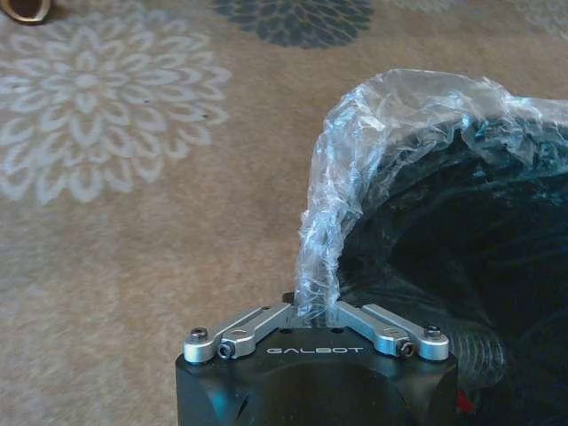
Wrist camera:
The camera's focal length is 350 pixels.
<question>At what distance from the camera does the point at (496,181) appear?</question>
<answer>21.1 centimeters</answer>
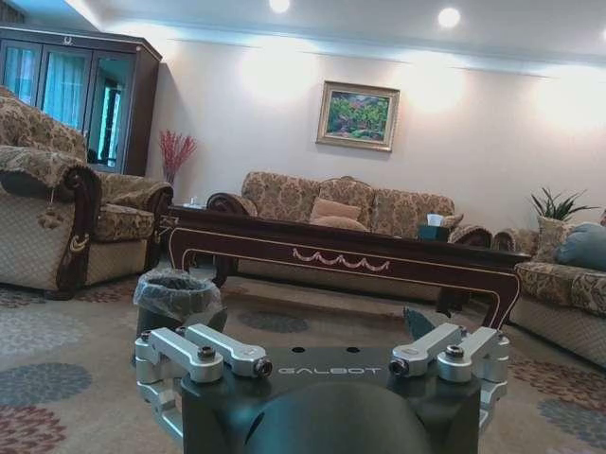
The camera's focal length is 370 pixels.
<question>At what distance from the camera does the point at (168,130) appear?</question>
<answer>381.3 centimeters</answer>
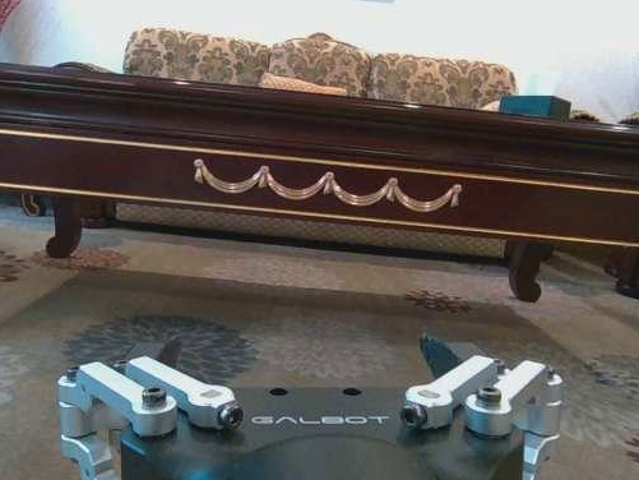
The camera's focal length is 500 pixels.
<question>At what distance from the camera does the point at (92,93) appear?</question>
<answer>77.3 centimeters</answer>
